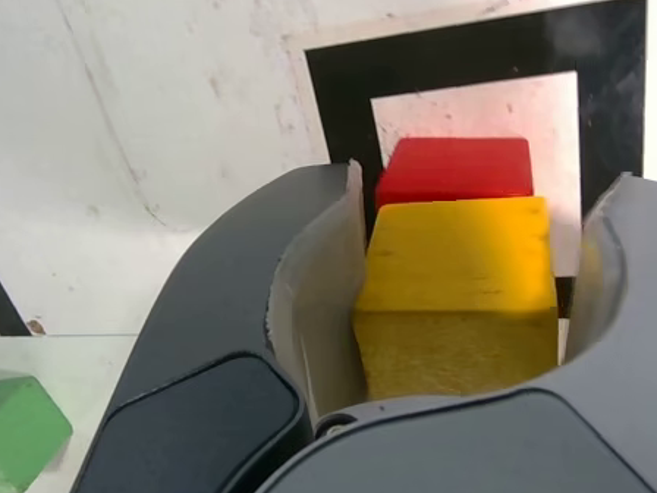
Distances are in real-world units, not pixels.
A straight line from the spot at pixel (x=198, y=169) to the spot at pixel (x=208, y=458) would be 6.2 in long.
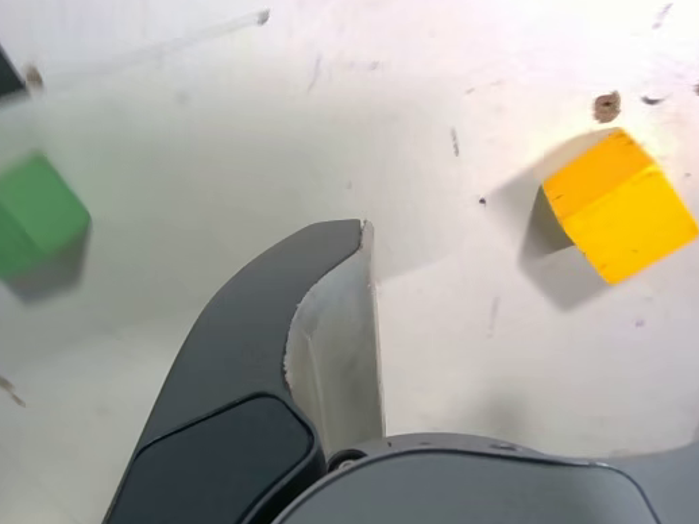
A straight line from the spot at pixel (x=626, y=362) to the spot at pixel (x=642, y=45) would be 6.6 in long.
